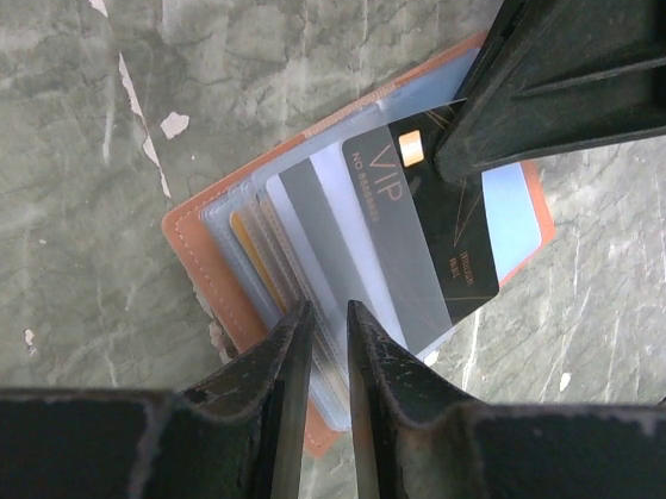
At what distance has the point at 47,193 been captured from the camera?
12.6 centimetres

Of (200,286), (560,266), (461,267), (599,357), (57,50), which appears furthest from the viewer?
(599,357)

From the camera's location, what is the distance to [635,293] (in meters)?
0.292

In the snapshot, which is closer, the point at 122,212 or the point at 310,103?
the point at 122,212

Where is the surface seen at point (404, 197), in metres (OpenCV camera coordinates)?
(0.025, -0.019, 0.165)

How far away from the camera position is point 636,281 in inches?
11.44

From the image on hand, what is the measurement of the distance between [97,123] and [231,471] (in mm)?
114

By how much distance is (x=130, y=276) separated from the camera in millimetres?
140

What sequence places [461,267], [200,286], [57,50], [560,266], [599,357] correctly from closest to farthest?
1. [57,50]
2. [200,286]
3. [461,267]
4. [560,266]
5. [599,357]

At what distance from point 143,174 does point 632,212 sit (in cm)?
27.6

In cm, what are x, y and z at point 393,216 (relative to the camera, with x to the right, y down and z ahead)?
(2.1, -1.2, 16.4)

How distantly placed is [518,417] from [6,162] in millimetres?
137

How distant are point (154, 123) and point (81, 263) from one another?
0.046 m

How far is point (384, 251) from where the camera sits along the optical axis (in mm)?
164

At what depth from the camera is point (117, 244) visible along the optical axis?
0.137 m

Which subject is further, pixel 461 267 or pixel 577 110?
pixel 461 267

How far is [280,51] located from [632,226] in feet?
0.788

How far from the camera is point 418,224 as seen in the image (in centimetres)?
17.0

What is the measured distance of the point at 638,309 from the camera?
0.295 meters

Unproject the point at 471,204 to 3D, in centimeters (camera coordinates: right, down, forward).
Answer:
(5.4, -1.8, 18.3)

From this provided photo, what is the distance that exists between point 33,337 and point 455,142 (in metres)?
0.144

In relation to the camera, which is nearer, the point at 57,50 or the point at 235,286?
the point at 57,50

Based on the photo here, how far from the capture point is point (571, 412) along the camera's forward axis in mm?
33
